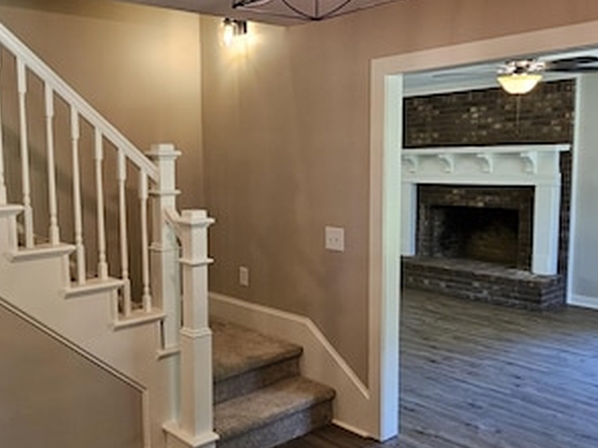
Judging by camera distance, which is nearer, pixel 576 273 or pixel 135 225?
pixel 135 225

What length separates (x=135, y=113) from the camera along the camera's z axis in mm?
3621

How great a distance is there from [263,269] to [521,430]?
5.57 ft

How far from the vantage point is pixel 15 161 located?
2.95 m

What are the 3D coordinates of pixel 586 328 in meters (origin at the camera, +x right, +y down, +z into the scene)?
(2.44, 0.92, 5.71)

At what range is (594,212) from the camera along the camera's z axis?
640cm

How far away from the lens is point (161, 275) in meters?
2.82

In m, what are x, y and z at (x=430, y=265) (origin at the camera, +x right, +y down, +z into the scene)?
(1.39, 0.47, 6.96)

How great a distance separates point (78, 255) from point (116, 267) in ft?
3.10

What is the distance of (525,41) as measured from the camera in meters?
2.67

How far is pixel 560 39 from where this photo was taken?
102 inches

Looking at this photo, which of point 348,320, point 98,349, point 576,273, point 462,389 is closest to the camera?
point 98,349

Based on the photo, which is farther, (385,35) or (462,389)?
(462,389)

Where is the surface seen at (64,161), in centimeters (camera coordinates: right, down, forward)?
(-137, -36, 323)

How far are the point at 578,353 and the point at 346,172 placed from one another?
112 inches

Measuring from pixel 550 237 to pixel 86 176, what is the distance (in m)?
4.87

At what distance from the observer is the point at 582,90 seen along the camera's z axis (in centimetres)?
635

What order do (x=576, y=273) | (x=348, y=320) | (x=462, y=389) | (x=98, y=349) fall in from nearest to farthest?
1. (x=98, y=349)
2. (x=348, y=320)
3. (x=462, y=389)
4. (x=576, y=273)

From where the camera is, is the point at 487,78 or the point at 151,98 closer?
the point at 151,98

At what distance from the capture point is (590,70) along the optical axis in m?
5.65

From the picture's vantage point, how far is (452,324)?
570 centimetres

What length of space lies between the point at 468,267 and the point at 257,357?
3.94 metres

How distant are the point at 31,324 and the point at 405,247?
5.73m
